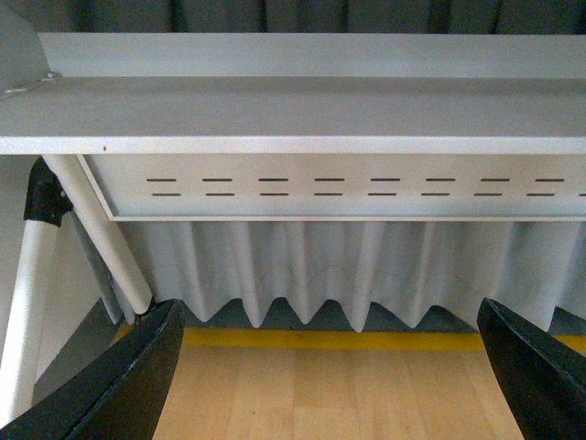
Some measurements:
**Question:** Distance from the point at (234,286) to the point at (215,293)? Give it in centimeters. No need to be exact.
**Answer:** Approximately 5 cm.

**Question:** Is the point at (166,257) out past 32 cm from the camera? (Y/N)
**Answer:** Y.

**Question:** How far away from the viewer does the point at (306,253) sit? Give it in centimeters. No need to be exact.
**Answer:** Approximately 67 cm.

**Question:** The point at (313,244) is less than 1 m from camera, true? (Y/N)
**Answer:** Y.

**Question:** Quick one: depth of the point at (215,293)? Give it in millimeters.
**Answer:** Approximately 801 mm.

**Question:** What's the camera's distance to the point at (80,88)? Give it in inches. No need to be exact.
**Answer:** Approximately 20 in.

